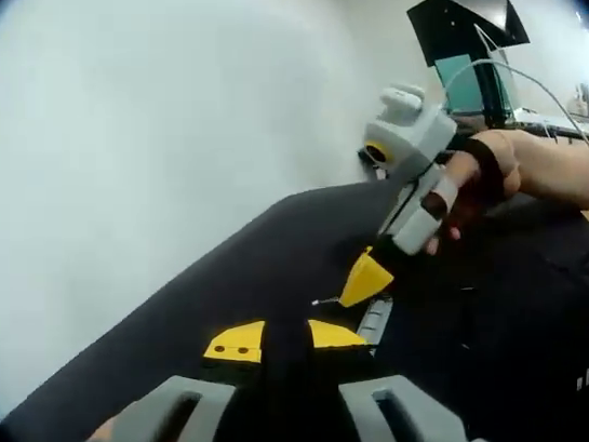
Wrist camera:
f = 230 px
So is the black table at x=254, y=270 further from the camera than 16 cm, would you say? (yes/no) Yes.
depth from camera for pixel x=370, y=198
Give it in centimeters. Round it. 46
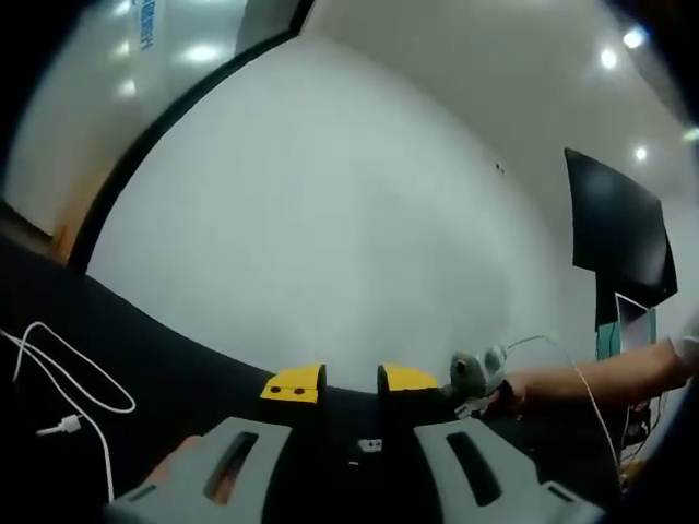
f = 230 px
So is the white wall at x=328, y=218 further from the camera than 50 cm, would you say? (yes/no) Yes.
depth from camera for pixel x=239, y=137
Give it in centimeters. Round it. 62
